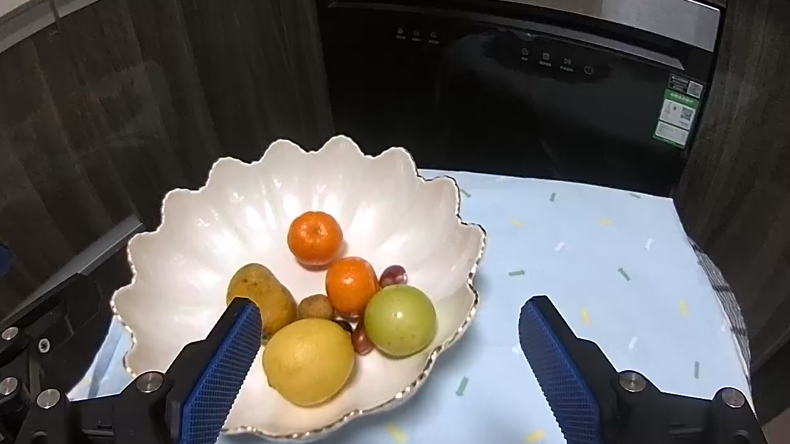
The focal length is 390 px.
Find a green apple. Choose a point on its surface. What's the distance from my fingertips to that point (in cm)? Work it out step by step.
Where the fingertips would meet: at (391, 303), depth: about 12.9 cm
Green apple: at (400, 320), depth: about 23.9 cm
Ahead = object depth - fingertip depth = 23.9 - 12.9 = 11.0 cm
Right of the fingertips: about 0.7 cm
Down from the fingertips: about 4.2 cm
Total distance = sqrt(ahead^2 + right^2 + down^2) = sqrt(11.0^2 + 0.7^2 + 4.2^2) = 11.8 cm
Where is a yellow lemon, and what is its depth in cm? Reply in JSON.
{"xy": [309, 361], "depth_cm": 21.5}
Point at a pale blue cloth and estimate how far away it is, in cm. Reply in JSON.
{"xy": [576, 265], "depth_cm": 31.7}
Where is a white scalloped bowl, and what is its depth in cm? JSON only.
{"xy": [193, 265], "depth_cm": 32.0}
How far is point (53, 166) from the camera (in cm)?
37.1
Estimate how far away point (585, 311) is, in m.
0.281
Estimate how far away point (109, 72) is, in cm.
40.0
